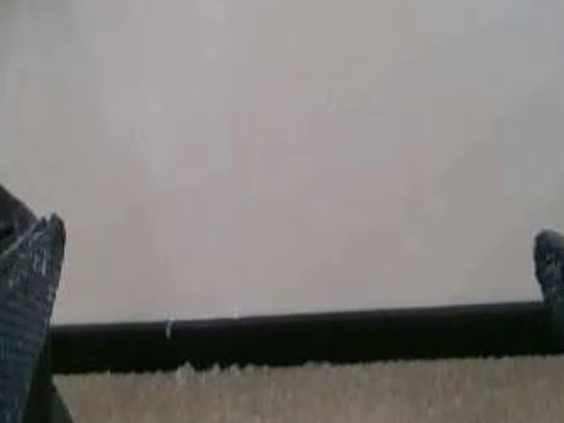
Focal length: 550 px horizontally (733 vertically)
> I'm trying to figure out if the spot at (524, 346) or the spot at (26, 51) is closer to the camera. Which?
The spot at (26, 51).
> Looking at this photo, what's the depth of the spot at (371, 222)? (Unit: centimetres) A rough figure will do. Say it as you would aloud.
Fifty-nine centimetres.
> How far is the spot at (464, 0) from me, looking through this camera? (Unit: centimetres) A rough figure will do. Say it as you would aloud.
Fifty-one centimetres.
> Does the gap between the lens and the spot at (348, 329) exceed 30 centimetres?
Yes.
